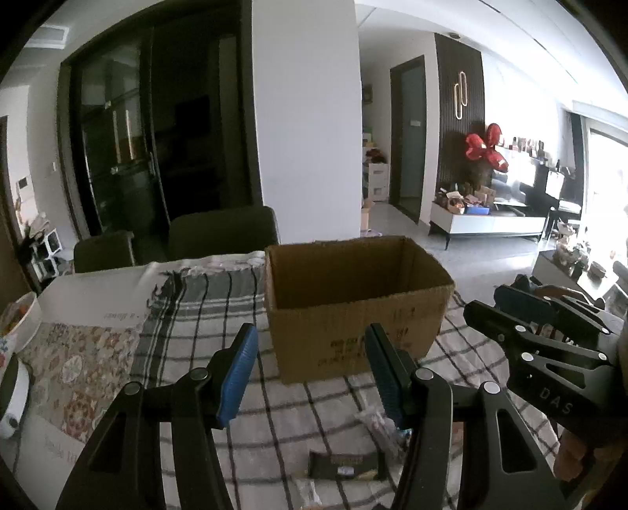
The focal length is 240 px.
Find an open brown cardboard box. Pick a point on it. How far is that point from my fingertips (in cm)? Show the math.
Where the fingertips would meet: at (310, 329), depth ≈ 13.1 cm
Open brown cardboard box: at (353, 314), depth ≈ 25.1 cm
Ahead = object depth - fingertip depth = 25.1 - 13.1 = 12.0 cm
Right of the fingertips ≈ 4.5 cm
Down from the fingertips ≈ 1.5 cm
Distance = √(ahead² + right² + down²) = √(12.0² + 4.5² + 1.5²) = 12.9 cm
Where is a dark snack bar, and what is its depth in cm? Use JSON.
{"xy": [341, 464], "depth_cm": 20.5}
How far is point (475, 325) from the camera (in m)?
0.127
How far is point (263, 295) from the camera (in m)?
0.504
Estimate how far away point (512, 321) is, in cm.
9.7
